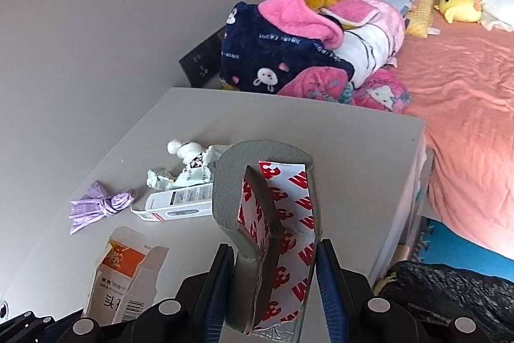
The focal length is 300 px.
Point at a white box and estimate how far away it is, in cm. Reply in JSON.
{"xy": [193, 200], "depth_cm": 30.8}
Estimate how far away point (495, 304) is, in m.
0.249
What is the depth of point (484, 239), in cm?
74.9
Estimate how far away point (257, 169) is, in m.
0.094
